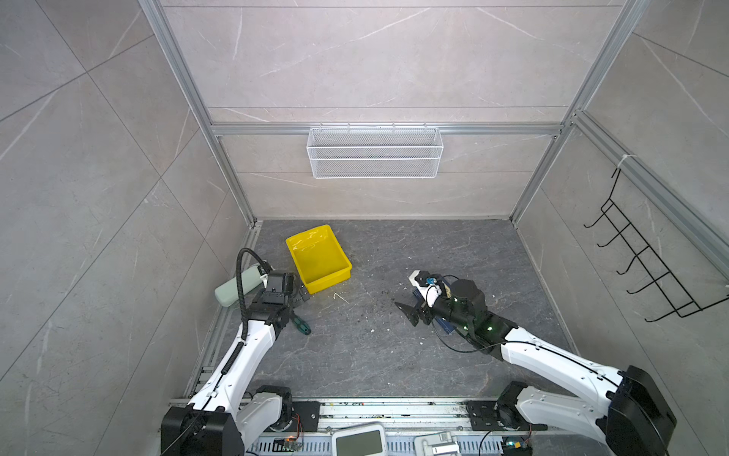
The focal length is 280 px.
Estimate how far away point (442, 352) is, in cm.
86.4
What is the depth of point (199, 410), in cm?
40.5
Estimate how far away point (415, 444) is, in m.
0.70
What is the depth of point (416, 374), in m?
0.82
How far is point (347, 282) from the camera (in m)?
1.03
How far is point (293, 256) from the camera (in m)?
1.02
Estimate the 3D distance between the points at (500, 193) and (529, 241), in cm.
24.4
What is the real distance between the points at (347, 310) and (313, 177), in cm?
47.5
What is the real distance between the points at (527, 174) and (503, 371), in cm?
75.1
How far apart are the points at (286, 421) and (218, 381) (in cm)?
31.9
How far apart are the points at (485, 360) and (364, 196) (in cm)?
75.3
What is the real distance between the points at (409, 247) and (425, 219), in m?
0.18
